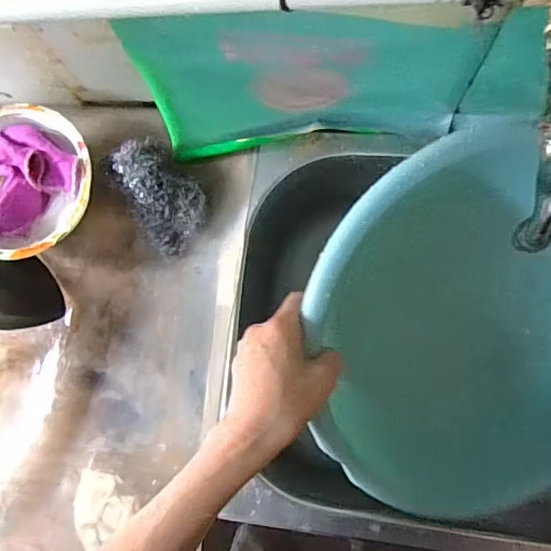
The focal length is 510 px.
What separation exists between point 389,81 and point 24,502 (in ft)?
1.75

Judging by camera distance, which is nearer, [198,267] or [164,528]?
[164,528]

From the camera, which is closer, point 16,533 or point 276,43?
point 276,43

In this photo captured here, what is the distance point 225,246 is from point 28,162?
20.8 centimetres

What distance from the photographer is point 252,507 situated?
18.84 inches

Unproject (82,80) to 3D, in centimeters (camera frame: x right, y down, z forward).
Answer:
(-19.7, -19.7, 53.4)

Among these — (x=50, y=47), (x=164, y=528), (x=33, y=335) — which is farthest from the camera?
(x=33, y=335)

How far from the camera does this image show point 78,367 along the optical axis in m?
0.52

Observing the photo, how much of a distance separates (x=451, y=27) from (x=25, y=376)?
0.49 meters

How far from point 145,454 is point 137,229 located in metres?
0.23

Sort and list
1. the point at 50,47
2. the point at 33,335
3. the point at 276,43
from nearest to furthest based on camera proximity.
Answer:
the point at 276,43 < the point at 50,47 < the point at 33,335

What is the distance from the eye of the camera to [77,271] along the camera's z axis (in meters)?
0.54

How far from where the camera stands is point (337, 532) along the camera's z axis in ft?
1.55

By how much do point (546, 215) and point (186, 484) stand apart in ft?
0.91

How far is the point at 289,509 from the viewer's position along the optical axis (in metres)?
0.48

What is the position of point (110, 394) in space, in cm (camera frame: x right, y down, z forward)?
(-16.7, 12.1, 51.1)

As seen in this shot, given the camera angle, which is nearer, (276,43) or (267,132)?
(276,43)

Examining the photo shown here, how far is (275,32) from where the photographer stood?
394 mm

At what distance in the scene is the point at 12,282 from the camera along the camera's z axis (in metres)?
0.54

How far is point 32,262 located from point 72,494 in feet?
0.83

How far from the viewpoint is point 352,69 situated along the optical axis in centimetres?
45.0

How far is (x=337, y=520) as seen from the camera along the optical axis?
47.7 cm

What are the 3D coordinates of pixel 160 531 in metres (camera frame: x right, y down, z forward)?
(-0.071, 0.159, 0.309)
